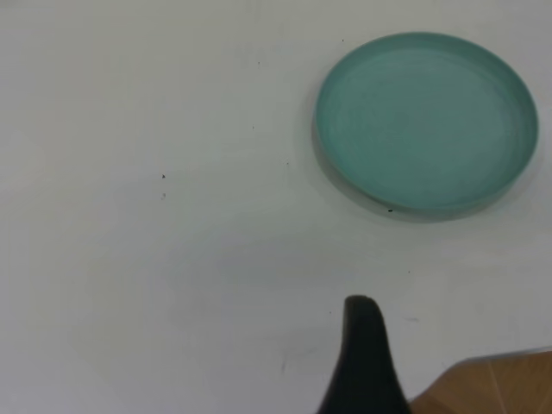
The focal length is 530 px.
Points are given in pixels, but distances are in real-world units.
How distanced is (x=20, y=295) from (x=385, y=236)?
1.046 ft

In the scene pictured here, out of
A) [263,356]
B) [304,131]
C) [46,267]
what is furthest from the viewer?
[304,131]

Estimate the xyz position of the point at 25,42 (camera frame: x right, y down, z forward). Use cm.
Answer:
(-28.3, -18.9, 58.8)

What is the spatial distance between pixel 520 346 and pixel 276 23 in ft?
1.316

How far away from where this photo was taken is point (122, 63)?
56.7 cm

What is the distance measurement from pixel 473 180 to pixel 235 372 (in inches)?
10.52

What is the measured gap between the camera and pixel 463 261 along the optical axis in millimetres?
450

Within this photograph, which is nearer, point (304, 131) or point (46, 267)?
point (46, 267)

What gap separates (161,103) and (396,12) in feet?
0.888

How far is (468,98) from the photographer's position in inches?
20.43

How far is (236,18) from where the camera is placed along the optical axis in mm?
588

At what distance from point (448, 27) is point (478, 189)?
0.650ft

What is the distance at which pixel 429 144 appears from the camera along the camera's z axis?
0.499 metres

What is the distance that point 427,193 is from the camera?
1.560 ft

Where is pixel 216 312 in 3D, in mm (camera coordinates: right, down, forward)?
(-55, 83, 441)

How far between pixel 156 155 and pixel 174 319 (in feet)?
0.541

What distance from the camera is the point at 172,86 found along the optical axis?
550 millimetres

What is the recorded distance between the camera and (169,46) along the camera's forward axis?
57.5 cm

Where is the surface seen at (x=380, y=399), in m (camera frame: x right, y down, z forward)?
(0.016, 0.030, 0.086)

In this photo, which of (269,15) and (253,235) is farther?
(269,15)

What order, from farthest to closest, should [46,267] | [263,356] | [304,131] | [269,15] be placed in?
[269,15]
[304,131]
[46,267]
[263,356]

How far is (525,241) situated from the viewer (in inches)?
17.89

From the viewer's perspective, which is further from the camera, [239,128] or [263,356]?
[239,128]
